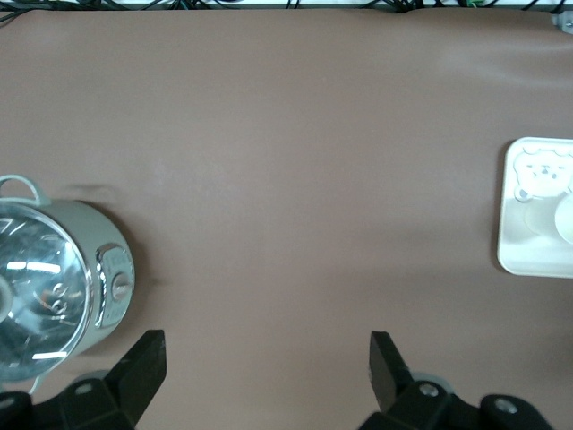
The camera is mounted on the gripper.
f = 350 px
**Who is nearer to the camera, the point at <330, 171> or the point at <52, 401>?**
I'd say the point at <52, 401>.

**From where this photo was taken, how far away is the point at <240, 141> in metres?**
The camera is 0.574 meters from the point at <240, 141>.

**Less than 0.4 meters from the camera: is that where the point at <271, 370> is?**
No.

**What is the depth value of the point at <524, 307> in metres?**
It's about 0.569 meters away.

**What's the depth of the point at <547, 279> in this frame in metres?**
Around 0.568 meters.

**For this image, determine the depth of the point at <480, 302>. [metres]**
The point at <480, 302> sits about 0.571 meters away.

